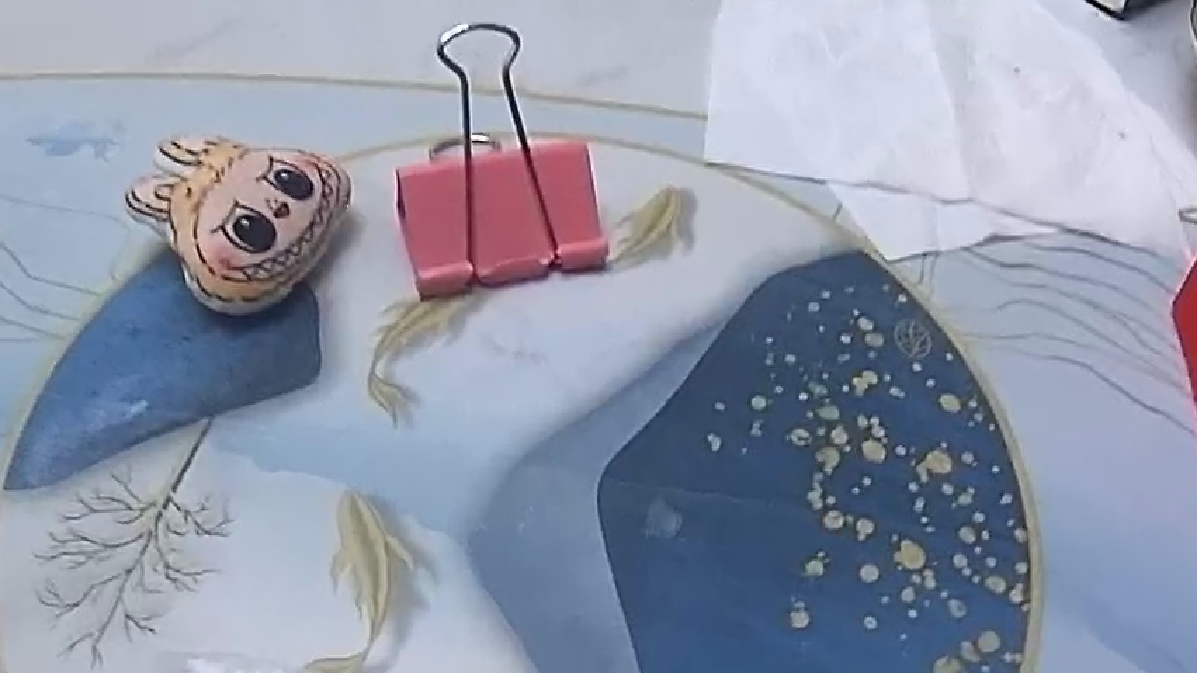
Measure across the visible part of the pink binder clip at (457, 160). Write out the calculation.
True size: about 4.5 cm
Endpoints: (398, 172), (564, 139)
Size in pixels = sqrt((564 - 398)^2 + (172 - 139)^2) = 169 px
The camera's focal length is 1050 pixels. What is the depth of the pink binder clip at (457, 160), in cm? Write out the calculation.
Distance from the camera = focal length * true size / size in pixels = 1050 * 4.5 / 169 = 28.0 cm
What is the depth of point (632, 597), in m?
0.218
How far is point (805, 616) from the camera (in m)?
0.213
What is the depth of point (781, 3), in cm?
35.7
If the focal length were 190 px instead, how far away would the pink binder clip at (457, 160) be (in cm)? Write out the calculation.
Distance from the camera = focal length * true size / size in pixels = 190 * 4.5 / 169 = 5.1 cm
